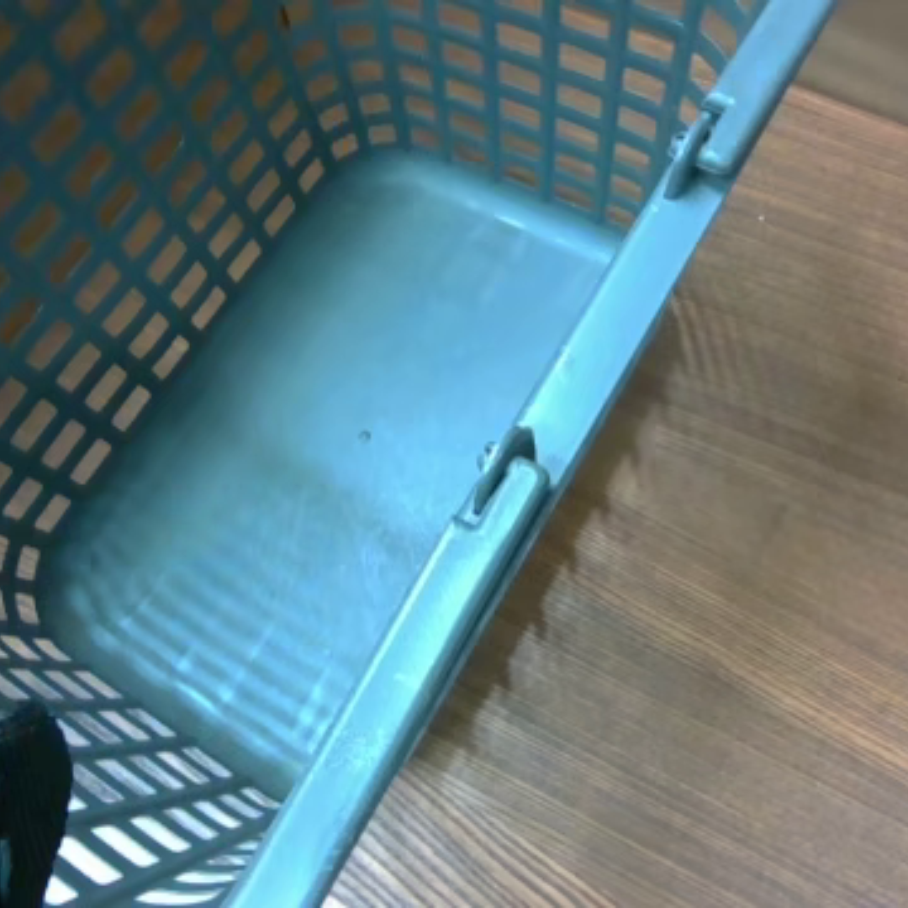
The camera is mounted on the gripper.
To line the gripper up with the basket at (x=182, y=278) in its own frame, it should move 17 cm left and 4 cm down.
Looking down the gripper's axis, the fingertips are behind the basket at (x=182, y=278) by 38 cm.
